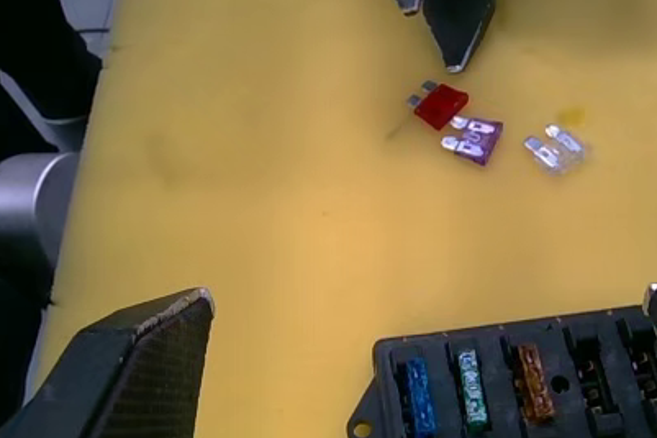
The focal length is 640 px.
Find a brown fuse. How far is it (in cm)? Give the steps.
Pixel: (536, 402)
Endpoints: (520, 345), (542, 422)
Apparent size = √((542 - 520)² + (422 - 345)²) = 80 px
Actual size ≈ 2.0 cm
Distance from the camera = focal length · actual size / apparent size = 640 · 2.0 / 80 = 16.0 cm
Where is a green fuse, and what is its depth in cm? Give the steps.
Pixel: (475, 404)
Endpoints: (466, 349), (479, 432)
Apparent size = √((479 - 466)² + (432 - 349)²) = 84 px
Actual size ≈ 2.1 cm
Distance from the camera = focal length · actual size / apparent size = 640 · 2.1 / 84 = 16.0 cm
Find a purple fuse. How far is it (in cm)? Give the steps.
Pixel: (475, 140)
Endpoints: (450, 125), (493, 145)
Apparent size = √((493 - 450)² + (145 - 125)²) = 47 px
Actual size ≈ 1.8 cm
Distance from the camera = focal length · actual size / apparent size = 640 · 1.8 / 47 = 24.5 cm
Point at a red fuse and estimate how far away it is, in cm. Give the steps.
Pixel: (443, 100)
Endpoints: (423, 88), (454, 116)
Apparent size = √((454 - 423)² + (116 - 88)²) = 42 px
Actual size ≈ 1.7 cm
Distance from the camera = focal length · actual size / apparent size = 640 · 1.7 / 42 = 25.9 cm
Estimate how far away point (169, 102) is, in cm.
24.5
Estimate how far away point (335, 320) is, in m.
0.20
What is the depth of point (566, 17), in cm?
26.0
